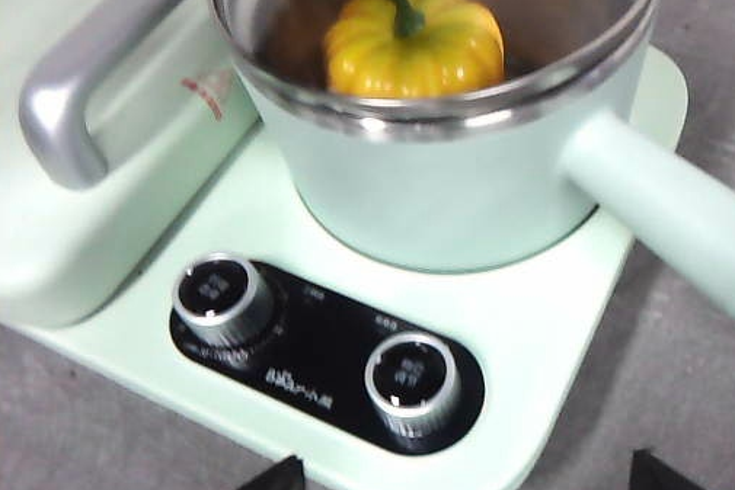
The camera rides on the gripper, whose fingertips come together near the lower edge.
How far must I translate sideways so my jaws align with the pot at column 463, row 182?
Left by 1 mm.
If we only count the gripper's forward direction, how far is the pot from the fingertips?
120 mm.
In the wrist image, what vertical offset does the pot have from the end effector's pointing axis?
Up by 35 mm.
